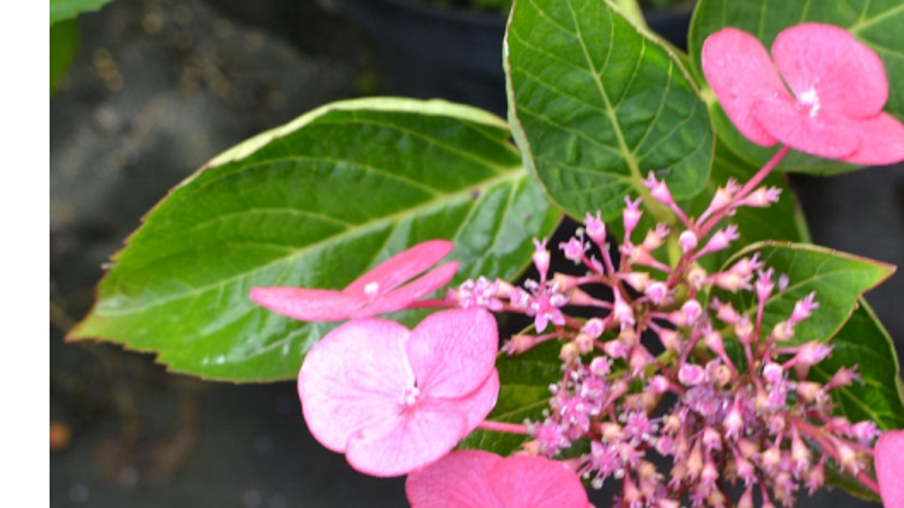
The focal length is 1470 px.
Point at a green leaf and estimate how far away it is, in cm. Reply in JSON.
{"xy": [315, 230], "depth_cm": 36.0}
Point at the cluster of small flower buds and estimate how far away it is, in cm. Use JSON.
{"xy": [682, 377], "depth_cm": 28.8}
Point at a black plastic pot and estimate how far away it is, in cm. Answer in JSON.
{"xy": [440, 38], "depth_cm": 47.1}
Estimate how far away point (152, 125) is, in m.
0.608
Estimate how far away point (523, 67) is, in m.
0.304
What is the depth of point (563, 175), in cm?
32.4
